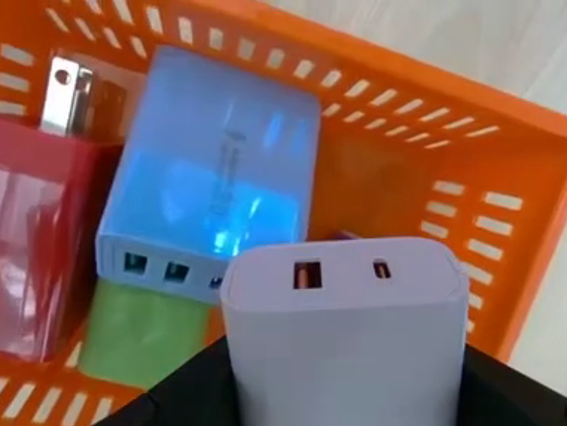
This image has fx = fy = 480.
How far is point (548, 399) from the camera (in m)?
0.074
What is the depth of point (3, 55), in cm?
11.8
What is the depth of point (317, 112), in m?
0.120
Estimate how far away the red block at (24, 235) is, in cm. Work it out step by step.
Physical span ≈ 5.2 cm
Opposite edges: (2, 352), (44, 133)
Span in the image = √((44 - 2)² + (352 - 133)²) = 223 px
Depth = focal length · physical span / span in the image = 480 · 5.2 / 223 = 11.2 cm
